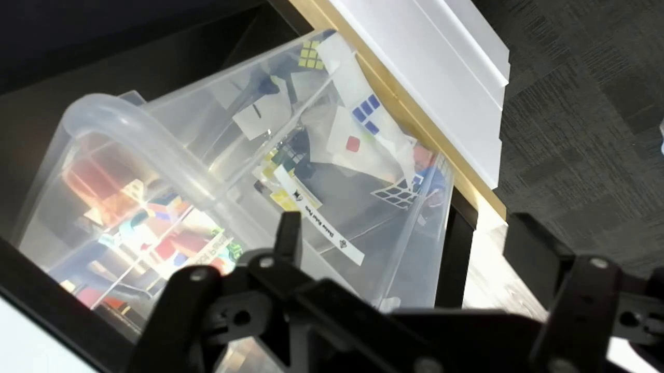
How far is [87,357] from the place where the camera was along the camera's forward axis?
0.184 metres

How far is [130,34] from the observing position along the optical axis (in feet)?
0.998

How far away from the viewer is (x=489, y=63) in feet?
2.889

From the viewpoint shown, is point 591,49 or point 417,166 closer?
point 417,166

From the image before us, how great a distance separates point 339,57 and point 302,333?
35.2cm

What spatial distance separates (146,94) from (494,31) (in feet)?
3.790

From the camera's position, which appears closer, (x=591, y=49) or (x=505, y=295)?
(x=591, y=49)

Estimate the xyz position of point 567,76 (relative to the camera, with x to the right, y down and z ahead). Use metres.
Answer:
(0.731, -0.347, 1.193)

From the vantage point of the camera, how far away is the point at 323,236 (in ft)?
0.902

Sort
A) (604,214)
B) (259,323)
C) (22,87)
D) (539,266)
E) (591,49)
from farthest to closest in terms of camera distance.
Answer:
(604,214) → (591,49) → (22,87) → (539,266) → (259,323)

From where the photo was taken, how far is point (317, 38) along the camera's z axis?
39.8 cm

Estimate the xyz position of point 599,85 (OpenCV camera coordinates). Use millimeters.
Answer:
(816, -315, 1173)

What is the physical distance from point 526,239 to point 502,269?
171.1 cm

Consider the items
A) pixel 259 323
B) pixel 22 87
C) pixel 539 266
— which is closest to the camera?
pixel 259 323

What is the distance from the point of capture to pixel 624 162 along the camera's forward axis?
1263 millimetres

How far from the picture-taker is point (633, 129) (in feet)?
3.941

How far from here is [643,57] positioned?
43.06 inches

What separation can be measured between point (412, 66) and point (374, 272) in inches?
14.61

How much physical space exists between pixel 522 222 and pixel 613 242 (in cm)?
161.1

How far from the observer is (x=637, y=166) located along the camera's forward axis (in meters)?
1.254

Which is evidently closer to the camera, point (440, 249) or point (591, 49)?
point (440, 249)

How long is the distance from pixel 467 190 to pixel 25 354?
1.517 ft

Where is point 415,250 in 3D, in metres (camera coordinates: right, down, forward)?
(0.066, 0.052, 0.312)
